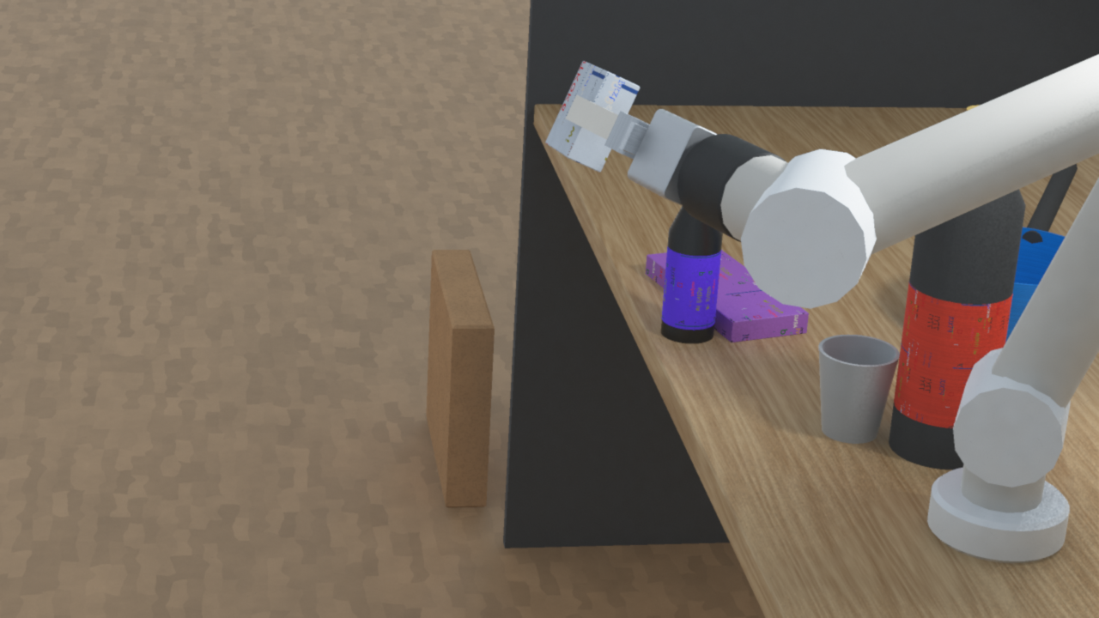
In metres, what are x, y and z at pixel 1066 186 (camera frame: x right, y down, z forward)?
(0.549, -0.130, 2.180)

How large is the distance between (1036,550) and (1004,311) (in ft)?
0.728

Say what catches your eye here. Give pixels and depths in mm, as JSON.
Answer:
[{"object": "bottle", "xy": [690, 280], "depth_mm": 1985}]

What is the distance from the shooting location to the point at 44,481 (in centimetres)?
311.4

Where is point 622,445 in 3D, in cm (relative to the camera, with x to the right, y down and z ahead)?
(10.6, 19.6, 296.2)

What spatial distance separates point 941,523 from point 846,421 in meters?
0.185

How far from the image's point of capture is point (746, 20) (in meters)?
2.745

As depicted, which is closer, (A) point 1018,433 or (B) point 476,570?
(A) point 1018,433

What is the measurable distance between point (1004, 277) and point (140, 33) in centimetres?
415.5

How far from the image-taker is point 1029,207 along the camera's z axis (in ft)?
8.056

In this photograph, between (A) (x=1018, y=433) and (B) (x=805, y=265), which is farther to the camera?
(A) (x=1018, y=433)

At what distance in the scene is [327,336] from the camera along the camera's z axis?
12.100 ft

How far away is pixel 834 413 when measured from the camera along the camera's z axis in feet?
5.947

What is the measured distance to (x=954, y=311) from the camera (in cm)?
172.6

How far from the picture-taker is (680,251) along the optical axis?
6.494 ft

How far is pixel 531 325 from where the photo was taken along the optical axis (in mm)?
2869

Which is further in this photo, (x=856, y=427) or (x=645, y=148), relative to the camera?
(x=856, y=427)

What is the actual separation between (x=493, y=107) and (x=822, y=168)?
3.723 meters
